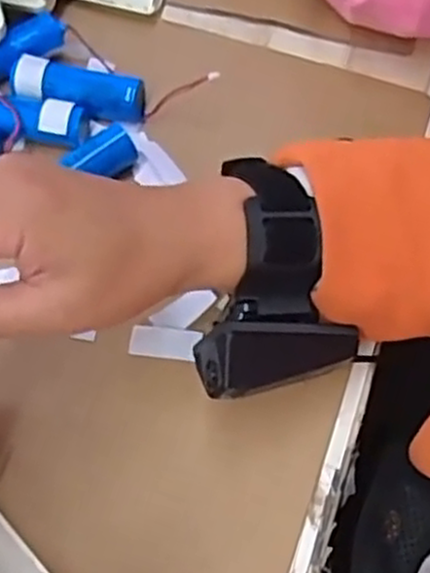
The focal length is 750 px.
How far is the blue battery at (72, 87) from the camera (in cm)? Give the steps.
Edges: (10, 73), (146, 105)
True size ≈ 7.7 cm
Apparent size = √((146 - 10)² + (105 - 73)²) = 140 px
Distance from the camera = focal length · true size / apparent size = 750 · 7.7 / 140 = 41.2 cm
